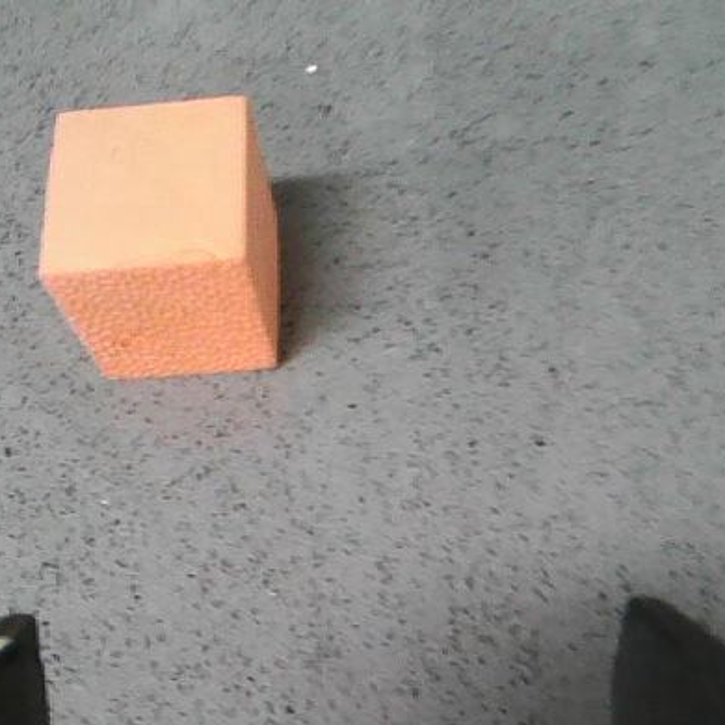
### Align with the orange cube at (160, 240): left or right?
The orange cube at (160, 240)? left.

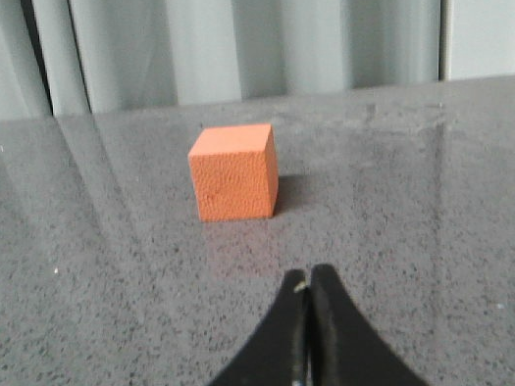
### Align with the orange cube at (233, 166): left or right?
The orange cube at (233, 166)? left.

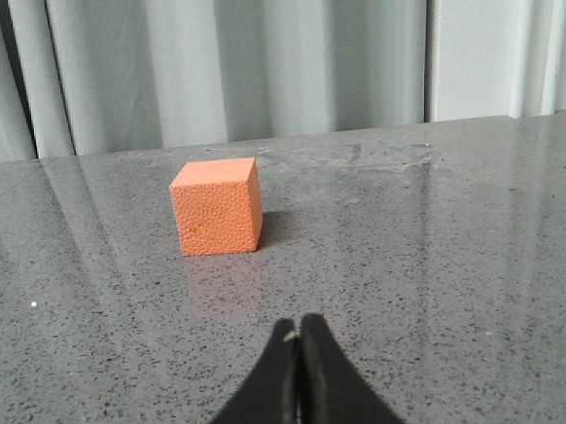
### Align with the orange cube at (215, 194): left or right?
The orange cube at (215, 194)? left.

